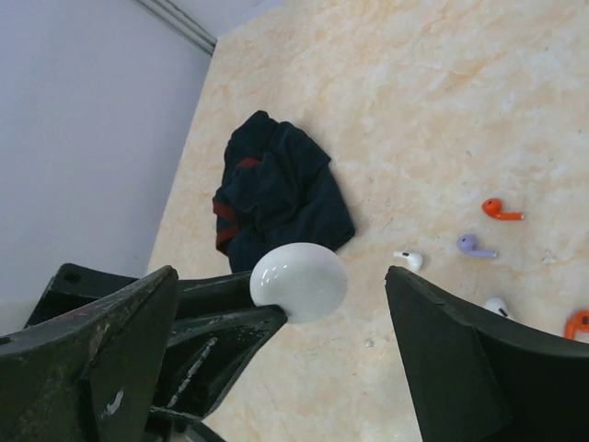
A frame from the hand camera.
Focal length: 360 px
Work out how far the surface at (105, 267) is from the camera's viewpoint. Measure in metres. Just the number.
0.722
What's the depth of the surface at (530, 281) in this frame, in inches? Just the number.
10.9
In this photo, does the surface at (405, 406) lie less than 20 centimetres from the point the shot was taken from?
no
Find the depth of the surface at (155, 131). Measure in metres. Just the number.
0.780
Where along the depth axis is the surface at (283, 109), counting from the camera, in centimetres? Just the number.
55.9
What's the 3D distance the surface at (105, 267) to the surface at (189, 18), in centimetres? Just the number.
56.6
